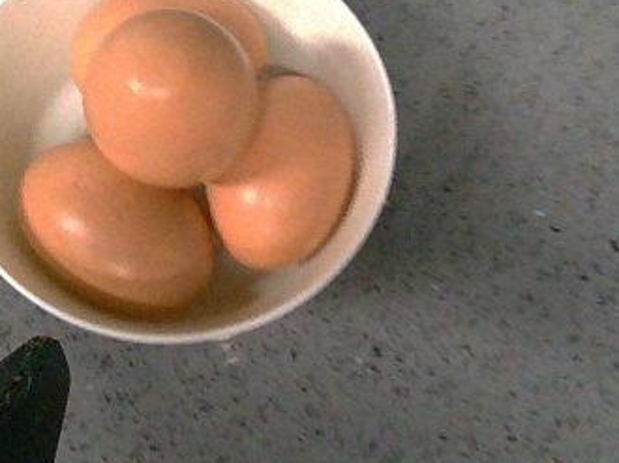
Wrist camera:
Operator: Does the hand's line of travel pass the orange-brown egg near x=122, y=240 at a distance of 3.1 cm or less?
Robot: no
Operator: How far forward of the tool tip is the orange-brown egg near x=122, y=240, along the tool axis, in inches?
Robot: Something like 3.2 in.
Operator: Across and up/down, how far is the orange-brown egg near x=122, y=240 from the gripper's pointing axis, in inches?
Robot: You'd move 2.1 in to the left and 1.4 in down.
